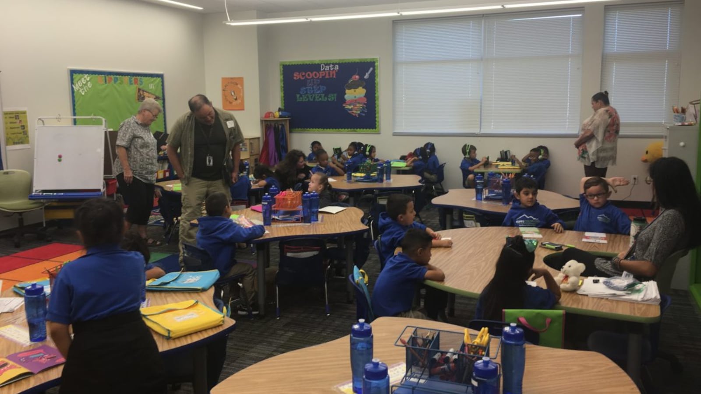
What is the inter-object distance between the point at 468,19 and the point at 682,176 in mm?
7408

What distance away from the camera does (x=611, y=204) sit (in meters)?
4.40

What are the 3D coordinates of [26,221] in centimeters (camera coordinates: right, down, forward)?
(-450, 34, 802)

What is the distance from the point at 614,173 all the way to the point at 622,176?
13cm

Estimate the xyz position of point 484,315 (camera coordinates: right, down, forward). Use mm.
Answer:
(633, 562, 2734)

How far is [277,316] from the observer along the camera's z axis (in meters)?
4.61

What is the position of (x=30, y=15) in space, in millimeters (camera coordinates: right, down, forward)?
(-4322, -2449, 7801)

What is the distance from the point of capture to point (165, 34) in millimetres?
10203

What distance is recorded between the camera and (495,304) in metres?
2.69

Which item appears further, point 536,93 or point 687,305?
point 536,93

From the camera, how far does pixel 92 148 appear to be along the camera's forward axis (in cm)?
783

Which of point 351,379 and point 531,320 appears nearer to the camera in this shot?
point 351,379

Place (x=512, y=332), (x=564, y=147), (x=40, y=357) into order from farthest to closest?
(x=564, y=147)
(x=40, y=357)
(x=512, y=332)

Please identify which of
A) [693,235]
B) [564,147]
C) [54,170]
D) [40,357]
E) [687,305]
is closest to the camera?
[40,357]

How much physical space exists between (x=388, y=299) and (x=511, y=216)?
1919mm

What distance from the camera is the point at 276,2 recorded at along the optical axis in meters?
9.98

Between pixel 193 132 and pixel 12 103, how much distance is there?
12.7ft

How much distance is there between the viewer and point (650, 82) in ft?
30.0

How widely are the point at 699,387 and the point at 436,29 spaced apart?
8037 millimetres

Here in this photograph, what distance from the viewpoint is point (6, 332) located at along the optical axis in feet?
8.04

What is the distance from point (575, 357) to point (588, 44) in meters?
8.36

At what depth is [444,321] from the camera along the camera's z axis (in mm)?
3686
